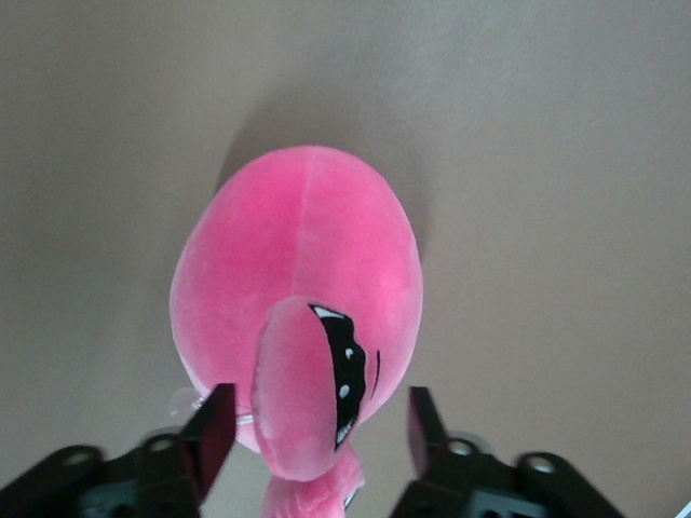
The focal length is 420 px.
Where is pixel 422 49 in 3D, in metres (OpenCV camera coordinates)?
(0.044, -0.129, 0.250)

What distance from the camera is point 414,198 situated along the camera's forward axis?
11.12 inches

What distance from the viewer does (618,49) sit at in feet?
0.812

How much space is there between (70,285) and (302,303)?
0.820 ft

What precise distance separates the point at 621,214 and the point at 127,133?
0.334 metres

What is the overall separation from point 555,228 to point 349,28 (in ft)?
0.614

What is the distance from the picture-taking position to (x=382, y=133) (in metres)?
0.268

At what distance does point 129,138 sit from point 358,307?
205 mm

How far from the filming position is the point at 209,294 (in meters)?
0.185

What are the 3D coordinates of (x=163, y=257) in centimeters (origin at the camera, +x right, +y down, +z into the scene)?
(-13.4, -0.5, 30.1)

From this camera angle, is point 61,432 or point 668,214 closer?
point 668,214

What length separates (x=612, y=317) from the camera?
309 mm

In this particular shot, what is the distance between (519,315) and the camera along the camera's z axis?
310 mm

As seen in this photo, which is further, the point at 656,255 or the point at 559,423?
the point at 559,423

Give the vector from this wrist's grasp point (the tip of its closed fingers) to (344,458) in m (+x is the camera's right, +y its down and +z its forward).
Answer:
(0.009, 0.017, 0.005)

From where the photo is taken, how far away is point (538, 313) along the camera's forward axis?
1.014ft

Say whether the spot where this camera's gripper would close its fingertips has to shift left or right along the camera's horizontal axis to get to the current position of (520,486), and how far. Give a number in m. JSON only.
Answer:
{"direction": "right", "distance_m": 0.053}

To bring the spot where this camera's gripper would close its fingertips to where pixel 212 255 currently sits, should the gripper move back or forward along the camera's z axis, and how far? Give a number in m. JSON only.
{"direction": "forward", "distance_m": 0.025}

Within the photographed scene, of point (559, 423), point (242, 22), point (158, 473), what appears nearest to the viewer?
point (158, 473)

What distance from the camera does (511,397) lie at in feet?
1.102

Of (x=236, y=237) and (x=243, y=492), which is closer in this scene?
(x=236, y=237)

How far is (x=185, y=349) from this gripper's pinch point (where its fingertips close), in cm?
7.5

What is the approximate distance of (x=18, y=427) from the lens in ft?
1.190

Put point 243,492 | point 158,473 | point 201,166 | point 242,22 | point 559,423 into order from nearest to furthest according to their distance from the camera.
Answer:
point 158,473, point 242,22, point 201,166, point 559,423, point 243,492

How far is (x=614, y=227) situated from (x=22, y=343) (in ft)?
1.491

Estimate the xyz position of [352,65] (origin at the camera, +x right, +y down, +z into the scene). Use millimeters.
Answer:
(2, -121, 255)

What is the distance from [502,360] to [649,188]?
0.157m
